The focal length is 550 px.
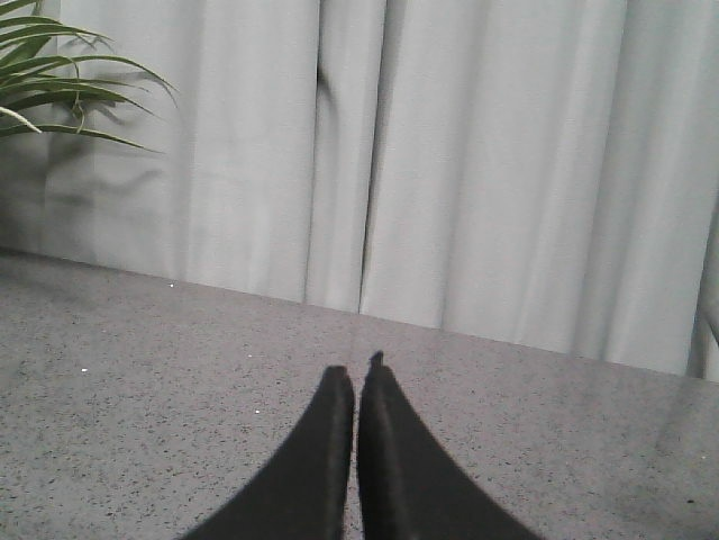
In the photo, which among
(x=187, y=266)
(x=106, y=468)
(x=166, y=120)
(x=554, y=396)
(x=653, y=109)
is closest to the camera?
(x=106, y=468)

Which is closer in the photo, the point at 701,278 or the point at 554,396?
the point at 554,396

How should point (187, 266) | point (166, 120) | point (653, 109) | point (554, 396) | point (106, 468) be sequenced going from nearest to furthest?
point (106, 468) → point (554, 396) → point (653, 109) → point (166, 120) → point (187, 266)

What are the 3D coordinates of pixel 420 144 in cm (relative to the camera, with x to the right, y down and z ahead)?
(7.2, -12.2, 65.8)

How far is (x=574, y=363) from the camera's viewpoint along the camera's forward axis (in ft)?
2.148

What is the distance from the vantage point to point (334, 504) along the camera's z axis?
0.067 meters

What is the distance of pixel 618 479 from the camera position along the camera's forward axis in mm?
431

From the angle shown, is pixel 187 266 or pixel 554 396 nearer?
pixel 554 396

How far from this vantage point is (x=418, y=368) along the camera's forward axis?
22.75 inches

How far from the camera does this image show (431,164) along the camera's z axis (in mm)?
661

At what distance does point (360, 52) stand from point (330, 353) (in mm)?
348

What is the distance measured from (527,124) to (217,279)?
0.443 metres

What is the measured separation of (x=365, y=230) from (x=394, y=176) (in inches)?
3.12

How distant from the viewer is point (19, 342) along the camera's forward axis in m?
0.515

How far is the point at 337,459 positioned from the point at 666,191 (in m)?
0.655

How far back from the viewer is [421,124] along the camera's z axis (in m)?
0.653

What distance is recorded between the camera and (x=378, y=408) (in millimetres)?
93

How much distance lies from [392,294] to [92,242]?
0.407m

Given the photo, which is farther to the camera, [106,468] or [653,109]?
[653,109]

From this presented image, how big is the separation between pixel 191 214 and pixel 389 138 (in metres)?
0.283

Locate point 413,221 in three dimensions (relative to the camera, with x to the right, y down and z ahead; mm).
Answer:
(66, -32, 678)

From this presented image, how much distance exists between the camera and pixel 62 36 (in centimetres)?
69.6

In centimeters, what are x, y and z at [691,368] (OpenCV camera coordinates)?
(40.5, 14.8, 68.5)
